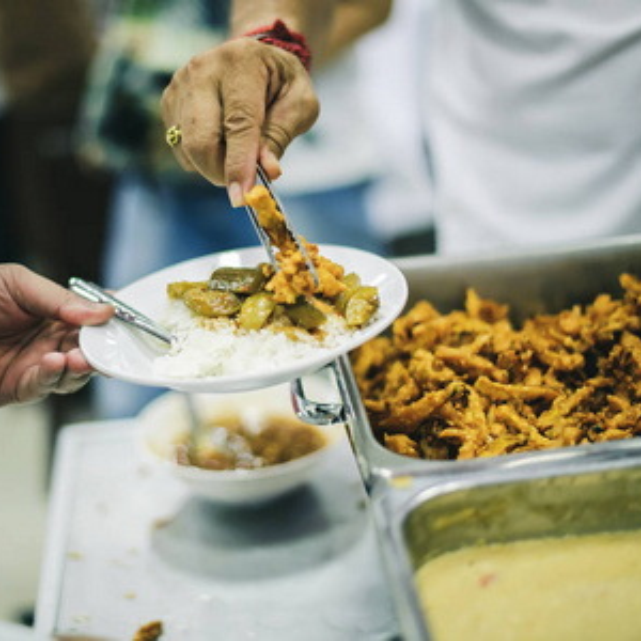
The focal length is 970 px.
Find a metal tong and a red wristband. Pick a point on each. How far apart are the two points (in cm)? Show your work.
Metal tong: at (287, 227), depth ≈ 69.6 cm
Red wristband: at (285, 41), depth ≈ 79.3 cm
Offset across the image ≈ 16.2 cm
Depth offset = 79.3 - 69.6 = 9.7 cm
Straight-line distance = sqrt(offset across the image^2 + depth offset^2) = sqrt(16.2^2 + 9.7^2) = 18.9 cm
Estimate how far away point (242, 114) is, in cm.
69.9
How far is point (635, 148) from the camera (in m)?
0.90
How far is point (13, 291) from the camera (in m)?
0.74
